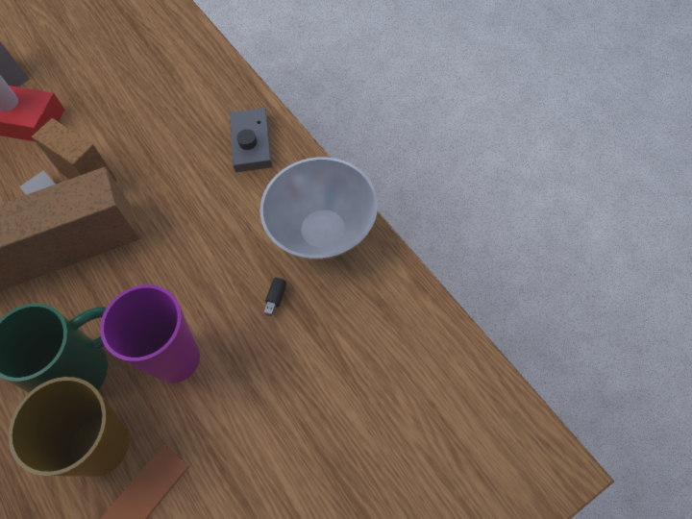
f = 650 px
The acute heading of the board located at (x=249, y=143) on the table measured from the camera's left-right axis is 83 deg.
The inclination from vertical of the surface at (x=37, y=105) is 90 deg.
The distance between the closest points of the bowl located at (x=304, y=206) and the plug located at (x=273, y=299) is 3.0 centimeters.
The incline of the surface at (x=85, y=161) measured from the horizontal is 90 deg.
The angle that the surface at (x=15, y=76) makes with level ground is 71 deg.
